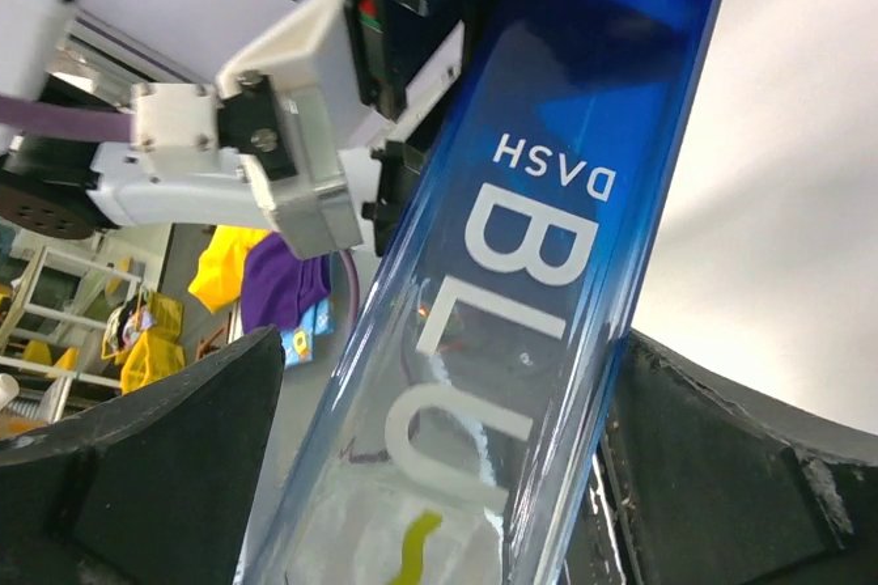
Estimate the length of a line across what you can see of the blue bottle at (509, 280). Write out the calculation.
Physical size ≈ 5.6 cm
Edge pixels: (400, 231), (625, 333)
Size in pixels = √((625 - 400)² + (333 - 231)²) = 247 px
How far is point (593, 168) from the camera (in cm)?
13.8
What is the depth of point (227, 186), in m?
0.38
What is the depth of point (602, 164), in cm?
13.8
